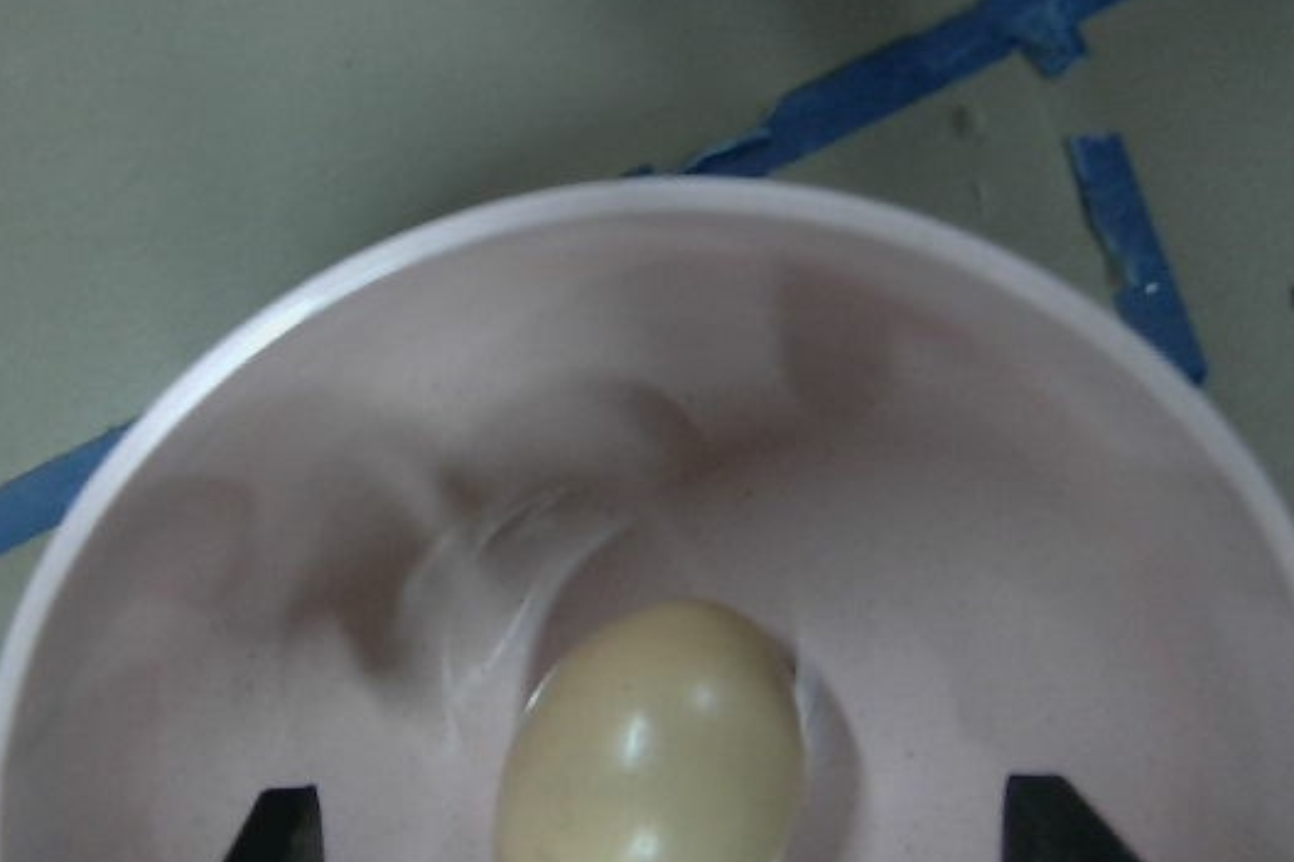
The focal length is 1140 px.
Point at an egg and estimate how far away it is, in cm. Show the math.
Location: (651, 784)
Endpoints: (515, 744), (787, 849)
Size in the image = sqrt((787 - 515)**2 + (849 - 744)**2) = 292 px
Real size ~ 4.2 cm
Distance = focal length * real size / size in the image = 1140 * 4.2 / 292 = 16.4 cm
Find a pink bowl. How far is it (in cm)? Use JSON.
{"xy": [882, 428], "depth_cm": 15.9}
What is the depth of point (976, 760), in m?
0.17
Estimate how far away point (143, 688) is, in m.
0.14
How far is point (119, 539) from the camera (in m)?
0.12
